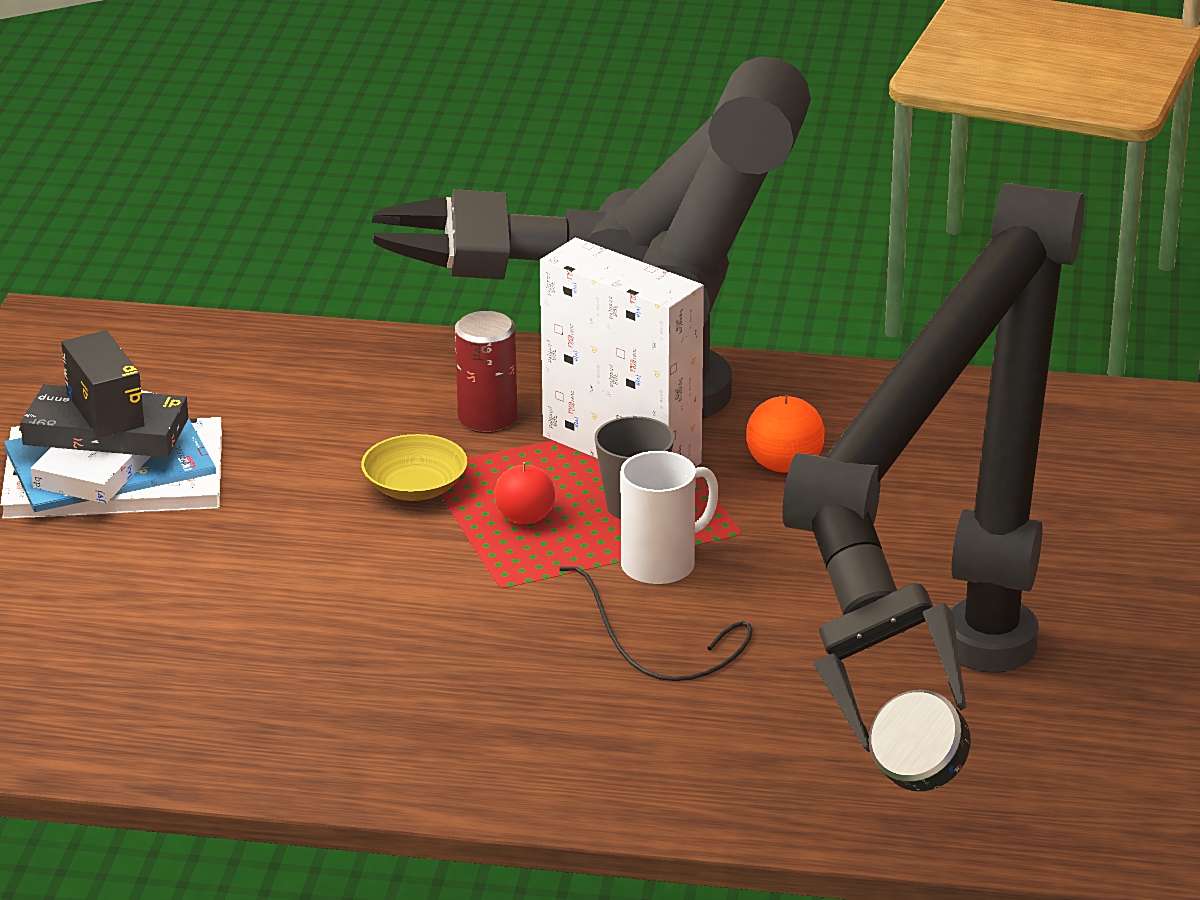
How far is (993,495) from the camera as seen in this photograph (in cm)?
318.8

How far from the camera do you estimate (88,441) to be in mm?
3502

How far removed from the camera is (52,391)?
11.667 ft

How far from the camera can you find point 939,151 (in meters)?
6.078

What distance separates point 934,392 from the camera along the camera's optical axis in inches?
120.29

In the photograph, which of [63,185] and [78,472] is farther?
[63,185]

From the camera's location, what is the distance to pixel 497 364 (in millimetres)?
3585

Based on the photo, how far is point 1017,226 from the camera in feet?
10.223

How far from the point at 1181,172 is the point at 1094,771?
264.5 cm

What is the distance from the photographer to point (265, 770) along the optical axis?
3128mm

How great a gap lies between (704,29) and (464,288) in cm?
112.1

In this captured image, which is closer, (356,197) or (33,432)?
(33,432)

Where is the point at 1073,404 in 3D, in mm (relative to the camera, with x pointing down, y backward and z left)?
(-51, -3677, -528)

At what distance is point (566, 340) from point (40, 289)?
2.327 metres

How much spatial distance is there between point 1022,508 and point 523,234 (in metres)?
0.755

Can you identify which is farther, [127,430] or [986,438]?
[127,430]

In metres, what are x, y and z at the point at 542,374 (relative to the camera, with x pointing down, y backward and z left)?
(-0.082, -3.582, 0.062)

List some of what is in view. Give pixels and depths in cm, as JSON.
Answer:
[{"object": "box", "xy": [619, 347], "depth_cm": 348.9}]
